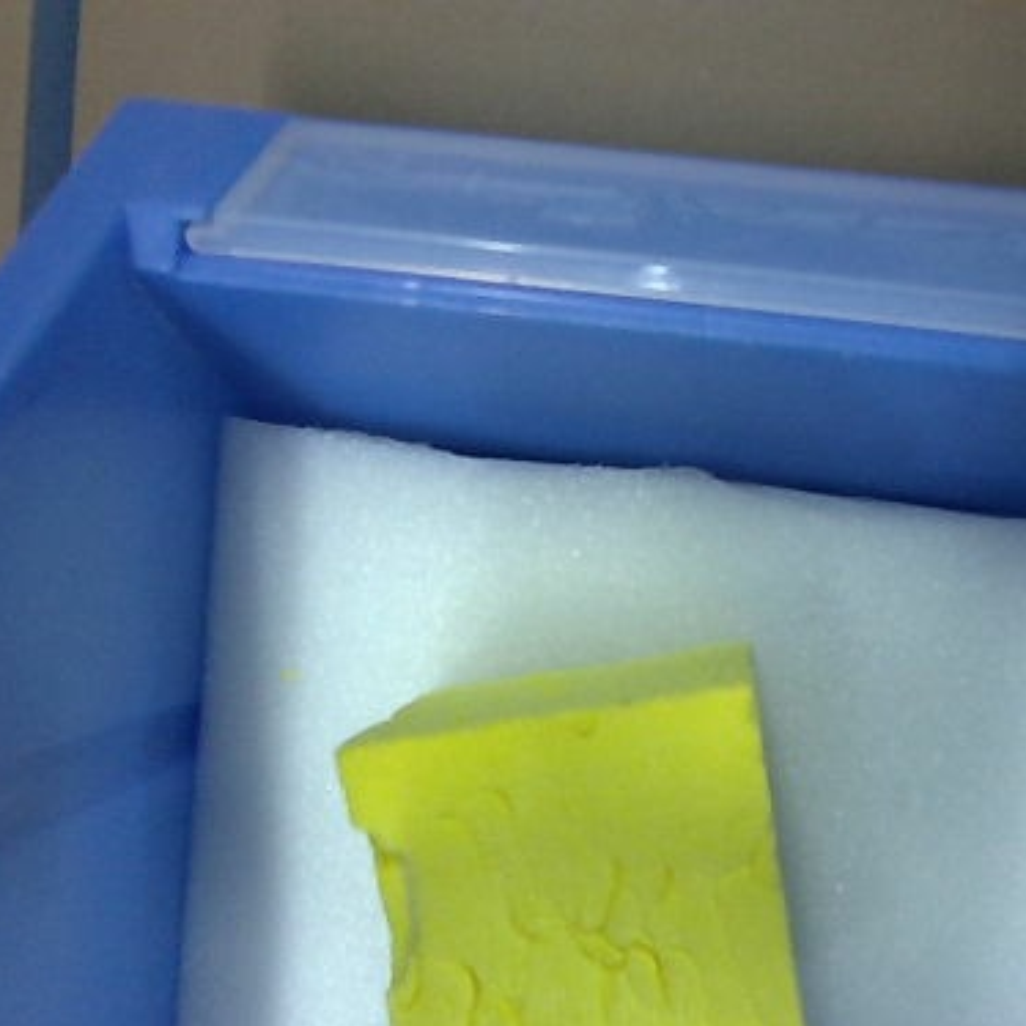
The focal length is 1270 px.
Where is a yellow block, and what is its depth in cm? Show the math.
Position in the image: (596, 903)
Opposite edges: (391, 945), (781, 883)
Span in the image = √((781 − 391)² + (945 − 883)²) = 395 px
True span ≈ 5.7 cm
Distance from the camera = focal length × true span / span in the image = 1270 × 5.7 / 395 = 18.3 cm
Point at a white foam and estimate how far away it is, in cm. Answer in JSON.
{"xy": [977, 824], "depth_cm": 22.5}
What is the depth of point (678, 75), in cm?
24.5
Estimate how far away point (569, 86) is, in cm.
24.6
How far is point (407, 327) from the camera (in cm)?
19.5
